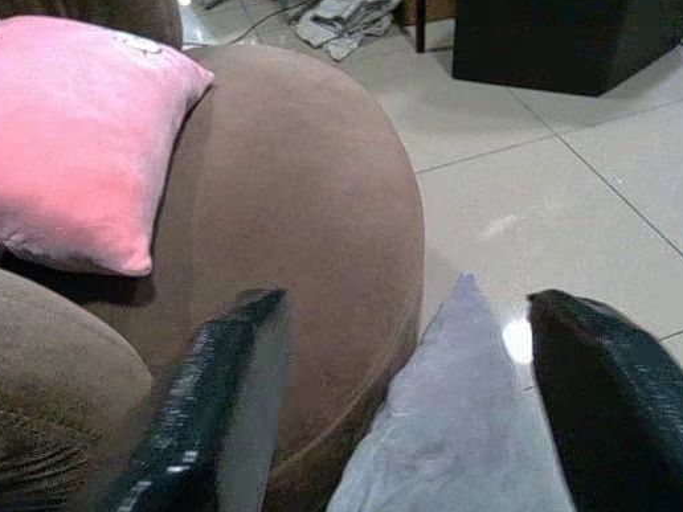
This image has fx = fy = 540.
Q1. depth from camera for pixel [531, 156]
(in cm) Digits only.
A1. 118.4

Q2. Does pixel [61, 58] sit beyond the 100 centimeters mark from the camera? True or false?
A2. False

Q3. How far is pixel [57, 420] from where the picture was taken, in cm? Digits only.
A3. 32.0

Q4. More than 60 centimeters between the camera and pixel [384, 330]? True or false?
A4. False

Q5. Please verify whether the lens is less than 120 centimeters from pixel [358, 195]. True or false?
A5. True

